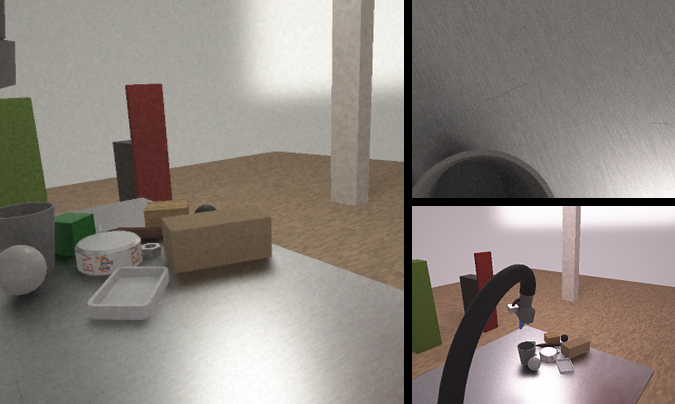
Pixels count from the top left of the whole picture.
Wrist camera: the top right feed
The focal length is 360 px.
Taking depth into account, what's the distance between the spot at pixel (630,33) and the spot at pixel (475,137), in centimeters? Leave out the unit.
14.6
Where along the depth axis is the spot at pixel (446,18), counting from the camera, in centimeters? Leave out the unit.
26.0
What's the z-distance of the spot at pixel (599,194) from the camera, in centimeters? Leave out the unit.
28.6
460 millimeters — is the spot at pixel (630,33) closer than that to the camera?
yes
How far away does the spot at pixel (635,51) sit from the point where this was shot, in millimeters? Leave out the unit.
299
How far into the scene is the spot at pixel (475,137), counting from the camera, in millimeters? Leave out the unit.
262
